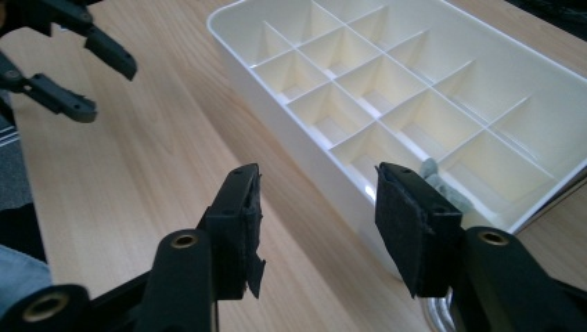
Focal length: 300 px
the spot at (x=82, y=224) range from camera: 10.2 inches
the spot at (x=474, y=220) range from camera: 8.0 inches
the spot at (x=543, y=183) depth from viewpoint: 8.7 inches
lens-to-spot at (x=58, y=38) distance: 15.9 inches
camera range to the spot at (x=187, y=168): 11.2 inches
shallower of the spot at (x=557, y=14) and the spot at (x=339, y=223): the spot at (x=339, y=223)
